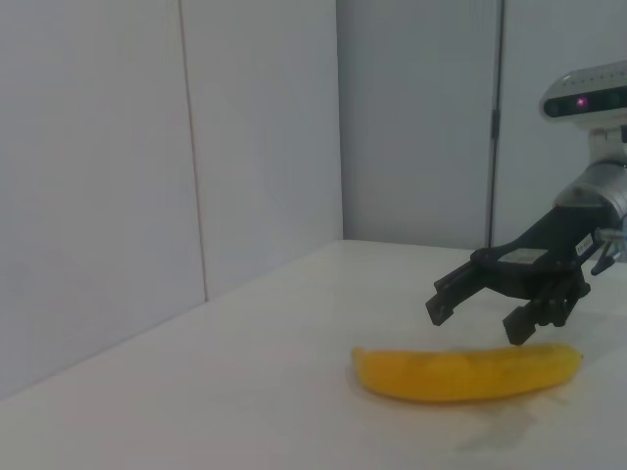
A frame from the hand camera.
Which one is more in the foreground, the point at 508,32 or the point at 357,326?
point at 357,326
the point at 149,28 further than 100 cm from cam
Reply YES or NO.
NO
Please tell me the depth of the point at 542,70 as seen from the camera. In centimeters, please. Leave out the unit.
86
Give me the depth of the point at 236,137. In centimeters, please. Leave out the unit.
74
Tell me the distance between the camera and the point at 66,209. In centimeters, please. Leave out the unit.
53
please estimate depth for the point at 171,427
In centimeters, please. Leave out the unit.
44
